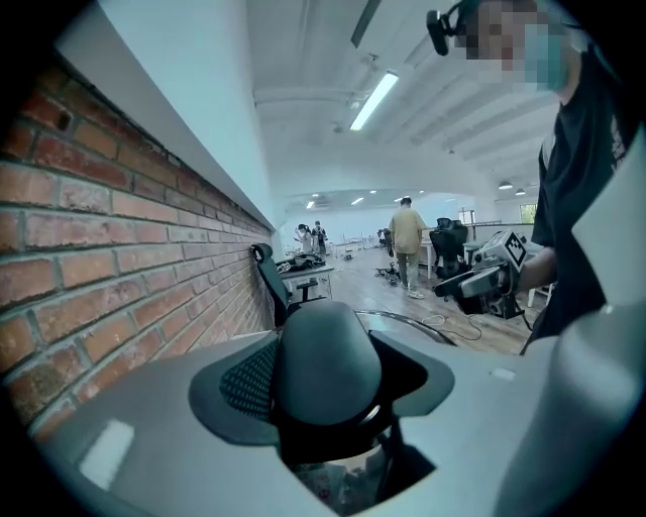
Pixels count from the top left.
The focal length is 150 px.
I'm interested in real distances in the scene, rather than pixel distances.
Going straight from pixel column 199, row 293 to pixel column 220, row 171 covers 0.446 m.
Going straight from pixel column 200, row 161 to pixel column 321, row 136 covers 2.990 m.
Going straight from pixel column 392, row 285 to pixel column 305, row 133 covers 3.338 m.
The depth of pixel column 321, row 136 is 2.472 m.
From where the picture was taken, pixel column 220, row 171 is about 0.456 m away.
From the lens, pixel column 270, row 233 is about 2.732 m away.
